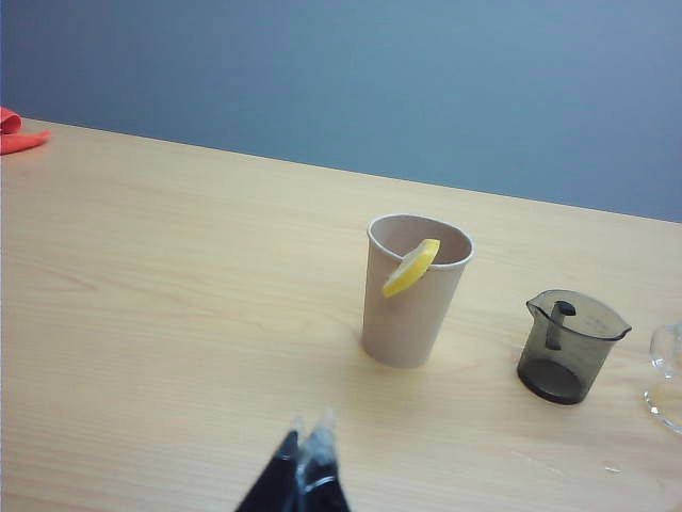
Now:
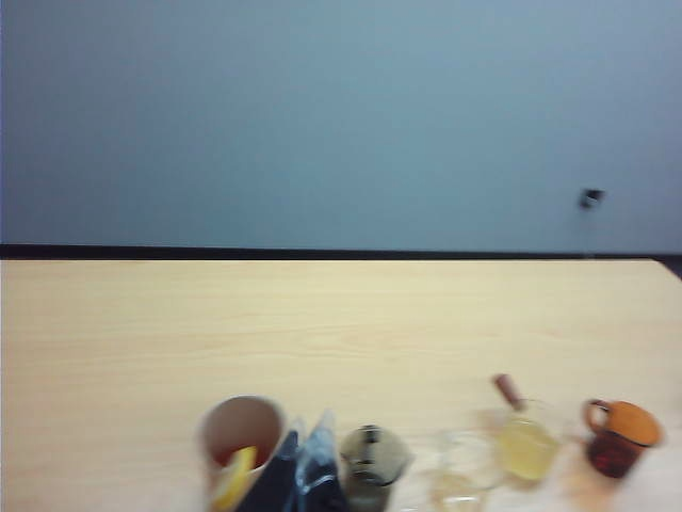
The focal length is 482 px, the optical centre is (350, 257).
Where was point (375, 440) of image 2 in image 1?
[573, 311]
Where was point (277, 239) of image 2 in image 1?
hidden
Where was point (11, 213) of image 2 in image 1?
hidden
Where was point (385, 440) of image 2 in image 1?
[588, 310]
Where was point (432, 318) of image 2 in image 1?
[619, 253]
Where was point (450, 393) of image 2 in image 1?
[653, 317]
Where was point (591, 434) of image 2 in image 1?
out of view
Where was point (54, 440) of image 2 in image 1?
[199, 260]
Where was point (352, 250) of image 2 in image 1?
hidden
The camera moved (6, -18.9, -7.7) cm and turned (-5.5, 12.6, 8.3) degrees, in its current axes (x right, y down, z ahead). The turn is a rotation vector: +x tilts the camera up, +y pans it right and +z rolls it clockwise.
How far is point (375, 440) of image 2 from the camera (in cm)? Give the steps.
Same point in image 1: (573, 311)
Lens distortion: small
With the camera's turn undone = (573, 311) rotated by (5.5, -12.6, -8.3) degrees = (456, 239)
Parallax in y = 239 − 440 = -201 px
Pixels from centre = 239 − 257 = -18 px
Depth = (focal length × move down − pixels from centre × move ahead) / parallax = (482 × (-18.9) − (-18) × (-7.7)) / (-201) = (-9109.8 − 138.6) / (-201) = -9248.4 / (-201) = 46.0 cm
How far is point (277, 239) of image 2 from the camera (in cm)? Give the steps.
Same point in image 1: hidden, so can't triangulate
Depth by eye ≈ 198.5 cm
